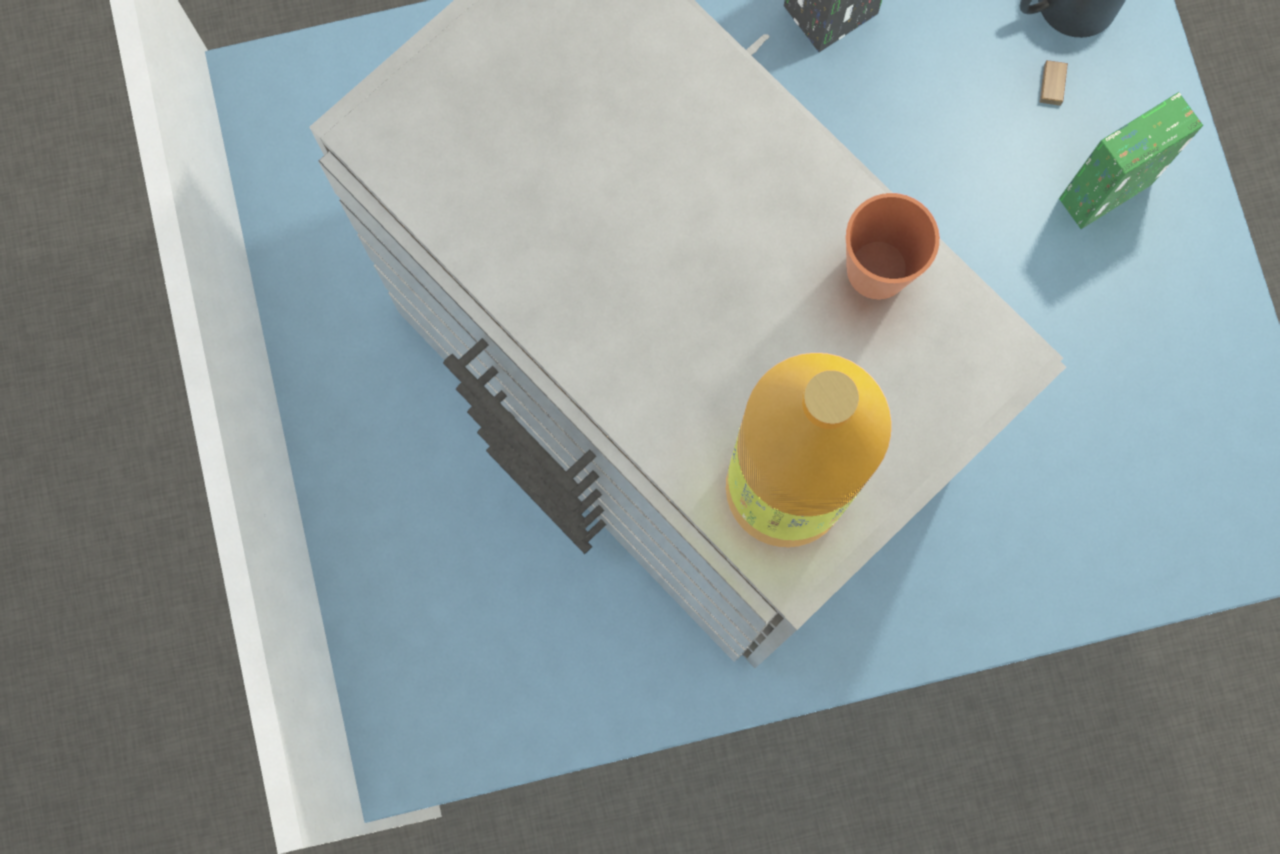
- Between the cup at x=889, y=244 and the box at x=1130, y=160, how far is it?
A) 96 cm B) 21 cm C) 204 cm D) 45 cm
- D
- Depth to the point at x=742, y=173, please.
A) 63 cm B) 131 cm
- B
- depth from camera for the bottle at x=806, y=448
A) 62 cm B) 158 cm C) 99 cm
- C
